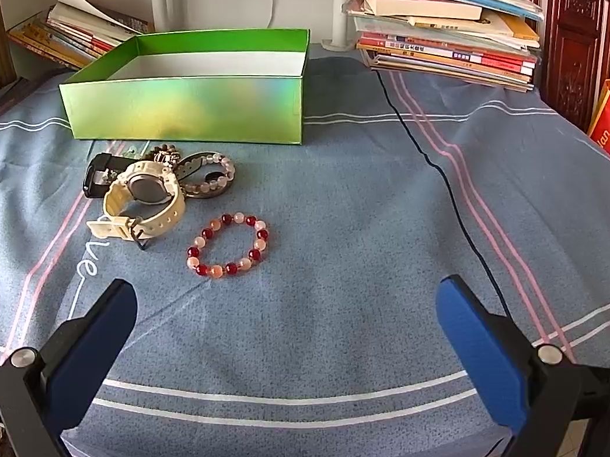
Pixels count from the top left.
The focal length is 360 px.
Question: Does the jewelry located at <239, 218> measure less than 2.9cm from side to side? Write 1 for yes and 0 for no.
Answer: 0

Question: For the log: distance between the jewelry located at <239, 218> and the green box located at <187, 84>? Answer in centimeters. Roughly is fine.
Answer: 15cm.

Question: What's the distance from my viewpoint to the green box? Answer in centimeters. Roughly is fine.
Answer: 33cm.

